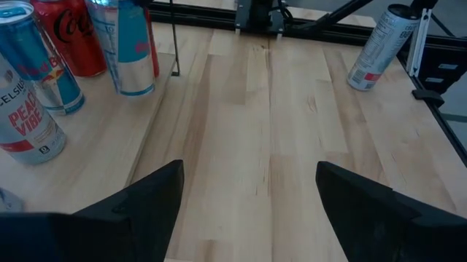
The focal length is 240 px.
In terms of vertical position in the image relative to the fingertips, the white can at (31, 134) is further up.
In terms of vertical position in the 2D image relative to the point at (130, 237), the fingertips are further up.
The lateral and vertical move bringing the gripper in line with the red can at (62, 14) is 0.238 m left and 0.097 m up.
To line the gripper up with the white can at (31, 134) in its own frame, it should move 0.231 m left and 0.032 m down.
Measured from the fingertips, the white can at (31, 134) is 0.273 m away.
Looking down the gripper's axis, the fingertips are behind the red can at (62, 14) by 0.244 m.
